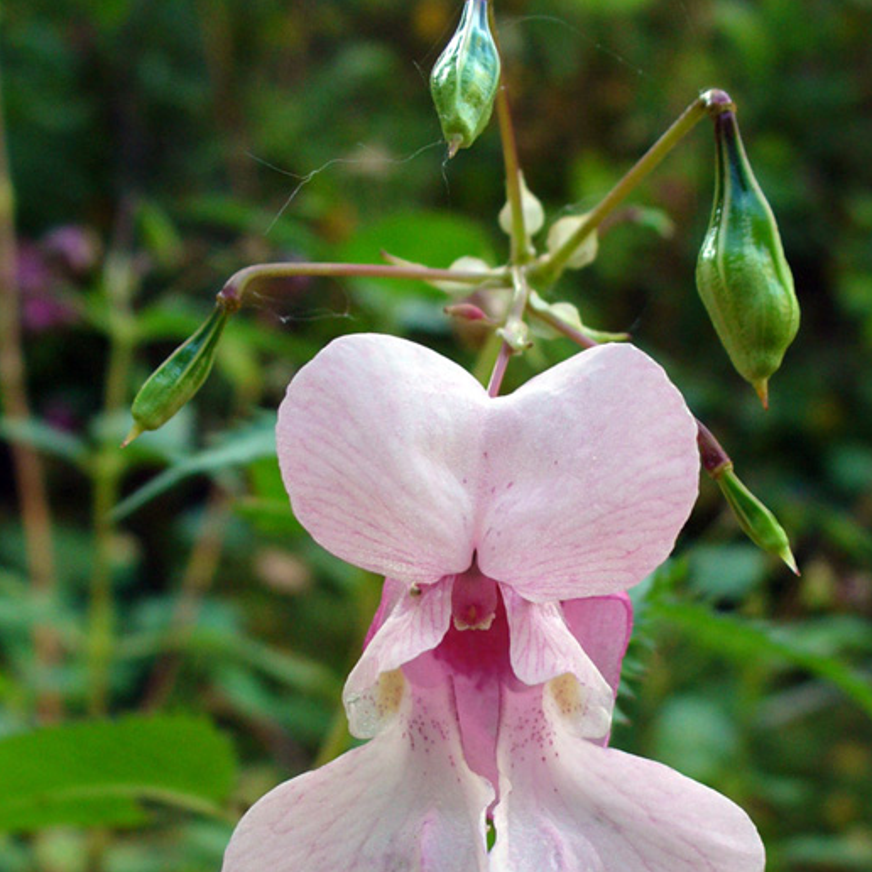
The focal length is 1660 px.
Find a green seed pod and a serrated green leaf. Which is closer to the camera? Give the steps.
Green seed pod: at (744, 262), depth ≈ 9.3 cm
Serrated green leaf: at (778, 651), depth ≈ 12.5 cm
Comparison: 9.3 < 12.5
Closer to the camera: green seed pod
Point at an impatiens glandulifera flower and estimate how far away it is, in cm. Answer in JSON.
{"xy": [494, 741], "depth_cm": 9.7}
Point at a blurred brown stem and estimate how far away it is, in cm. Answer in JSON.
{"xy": [7, 306], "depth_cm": 21.8}
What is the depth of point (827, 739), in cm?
30.4
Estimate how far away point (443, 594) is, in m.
0.095
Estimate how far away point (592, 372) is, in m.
0.088
